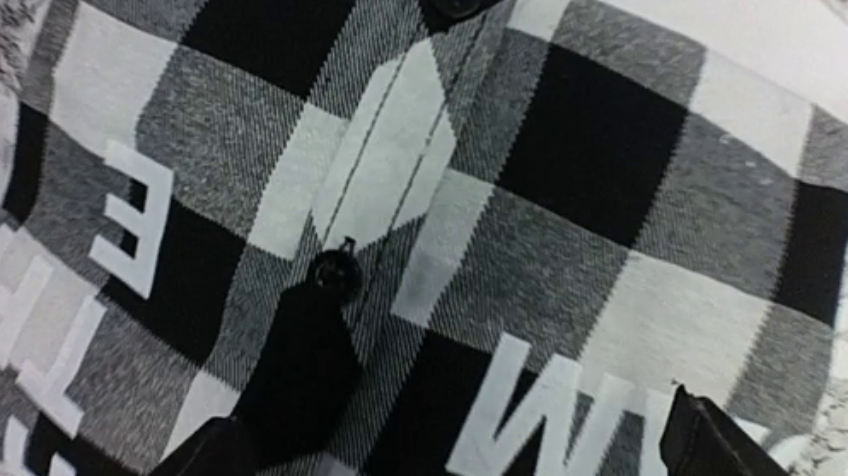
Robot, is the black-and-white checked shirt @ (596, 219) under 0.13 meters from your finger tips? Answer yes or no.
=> yes
